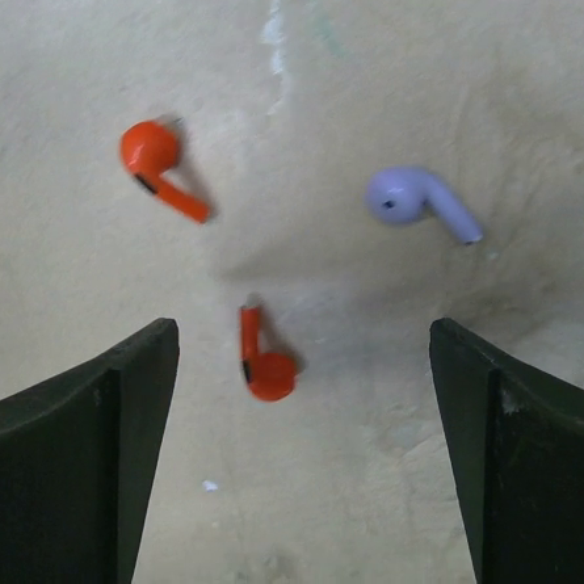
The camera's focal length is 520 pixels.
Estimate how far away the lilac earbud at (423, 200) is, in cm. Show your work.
Real span ~ 2.9 cm
Edge pixels: (367, 186), (470, 212)
Span in the image = sqrt((470 - 367)**2 + (212 - 186)**2) = 106 px
Depth = focal length * real span / span in the image = 520 * 2.9 / 106 = 14.2 cm
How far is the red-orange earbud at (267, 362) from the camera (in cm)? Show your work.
Real span ~ 3.3 cm
Edge pixels: (248, 305), (280, 399)
Span in the image = sqrt((280 - 248)**2 + (399 - 305)**2) = 99 px
Depth = focal length * real span / span in the image = 520 * 3.3 / 99 = 17.3 cm
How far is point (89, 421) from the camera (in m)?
0.09
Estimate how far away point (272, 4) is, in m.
0.13
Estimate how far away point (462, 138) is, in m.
0.14
